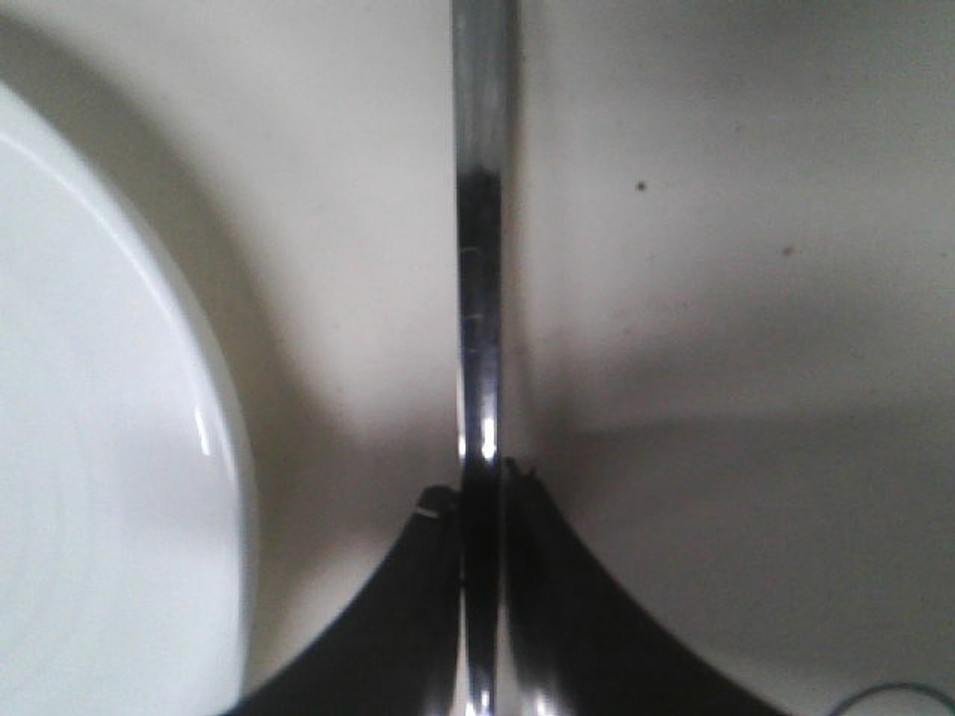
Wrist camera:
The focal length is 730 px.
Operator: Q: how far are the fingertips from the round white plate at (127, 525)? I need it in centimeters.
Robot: ~7.0 centimeters
